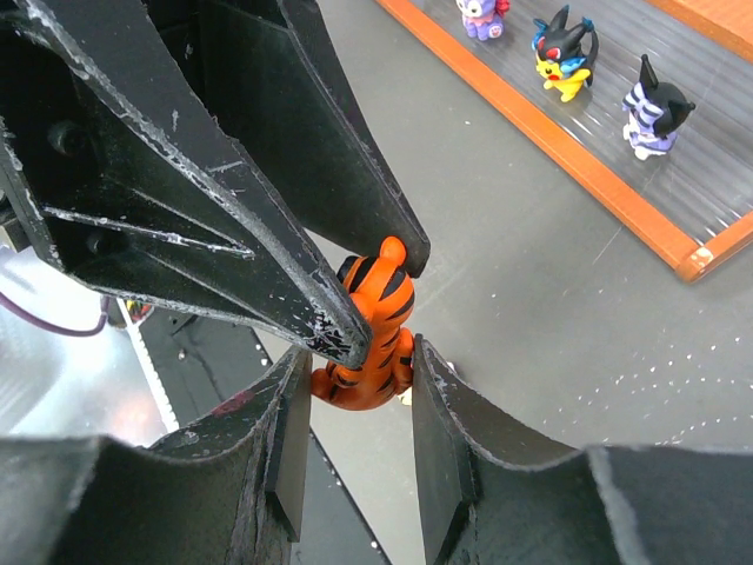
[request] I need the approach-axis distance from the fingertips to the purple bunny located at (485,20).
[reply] 36.2 cm more.
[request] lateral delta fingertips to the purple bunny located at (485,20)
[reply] Best guess: 10.2 cm to the right.
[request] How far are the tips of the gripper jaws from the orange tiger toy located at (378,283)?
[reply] Something like 3.6 cm.
